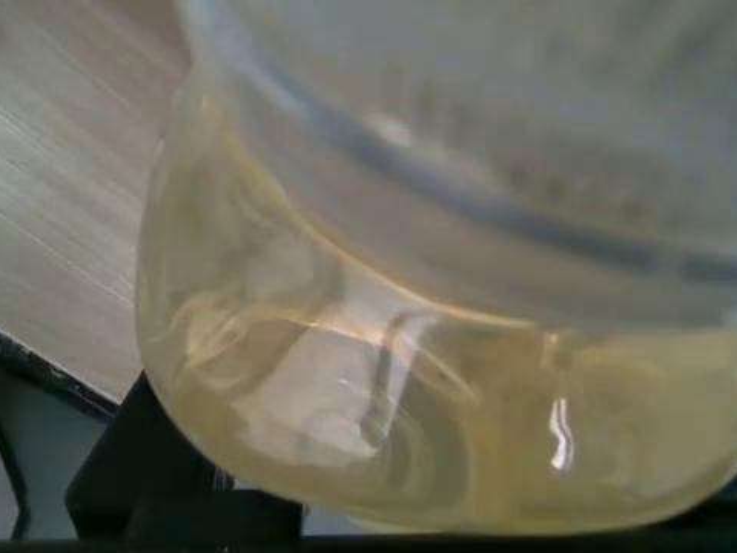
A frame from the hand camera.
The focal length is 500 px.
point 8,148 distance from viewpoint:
36.1 cm
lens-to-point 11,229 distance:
35.0 cm
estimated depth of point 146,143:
41.5 cm
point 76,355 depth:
35.0 cm
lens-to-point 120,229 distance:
38.8 cm
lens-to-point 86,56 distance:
40.9 cm
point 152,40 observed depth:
44.3 cm
